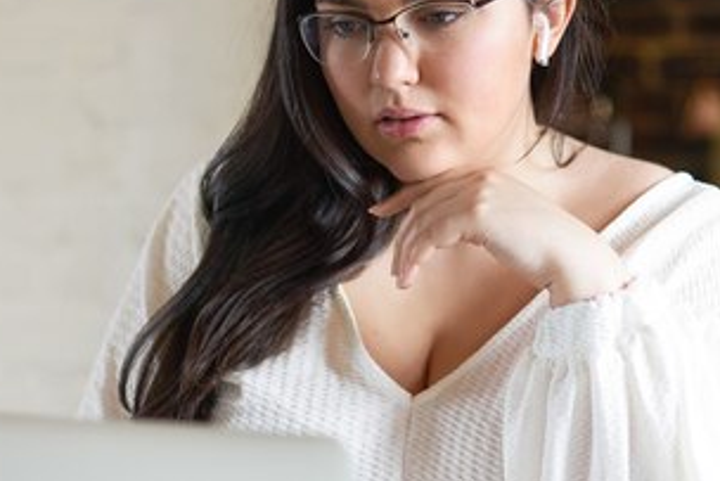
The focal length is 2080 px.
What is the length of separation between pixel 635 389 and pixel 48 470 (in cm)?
69

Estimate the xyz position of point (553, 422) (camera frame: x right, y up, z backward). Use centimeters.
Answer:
(16, -15, -172)

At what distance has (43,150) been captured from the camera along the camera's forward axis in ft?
13.5

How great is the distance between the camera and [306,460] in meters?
1.04

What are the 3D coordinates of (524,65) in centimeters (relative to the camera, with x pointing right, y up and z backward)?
(15, 16, -190)

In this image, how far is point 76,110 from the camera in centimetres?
410

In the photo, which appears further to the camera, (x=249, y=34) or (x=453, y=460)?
(x=249, y=34)

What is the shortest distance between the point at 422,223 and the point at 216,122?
7.70 ft

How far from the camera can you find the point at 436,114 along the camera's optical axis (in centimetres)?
181

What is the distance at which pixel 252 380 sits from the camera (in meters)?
1.93

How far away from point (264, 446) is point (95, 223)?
3.06 meters

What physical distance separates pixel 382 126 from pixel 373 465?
31 centimetres

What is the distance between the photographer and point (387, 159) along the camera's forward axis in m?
1.87

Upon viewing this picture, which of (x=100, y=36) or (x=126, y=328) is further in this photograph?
(x=100, y=36)

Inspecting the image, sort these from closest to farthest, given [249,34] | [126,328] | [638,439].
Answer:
[638,439]
[126,328]
[249,34]

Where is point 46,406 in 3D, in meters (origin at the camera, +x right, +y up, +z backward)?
(-0.62, -0.33, -4.10)

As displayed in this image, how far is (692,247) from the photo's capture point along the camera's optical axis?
192 centimetres

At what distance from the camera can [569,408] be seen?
1.71 metres

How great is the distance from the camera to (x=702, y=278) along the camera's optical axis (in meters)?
1.91

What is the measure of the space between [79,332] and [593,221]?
2.24m

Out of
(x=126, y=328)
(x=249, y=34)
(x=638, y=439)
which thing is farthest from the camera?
(x=249, y=34)

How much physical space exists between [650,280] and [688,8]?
2.67 metres

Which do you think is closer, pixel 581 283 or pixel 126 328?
pixel 581 283
